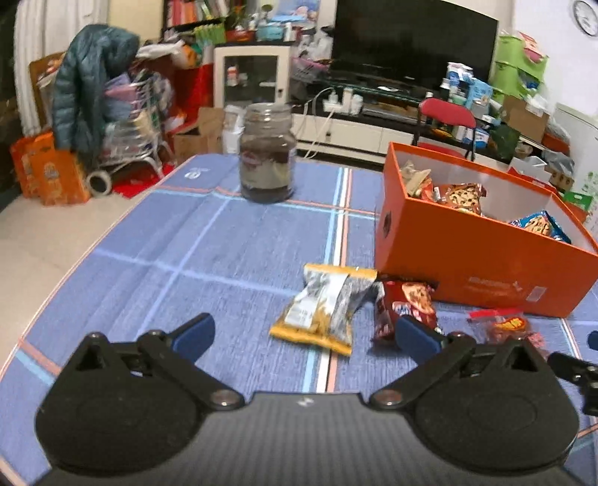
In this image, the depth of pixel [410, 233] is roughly 22.0 cm.
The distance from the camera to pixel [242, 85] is 150.6 cm.
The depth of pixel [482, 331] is 22.6 cm.
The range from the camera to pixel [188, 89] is 137.5 cm.
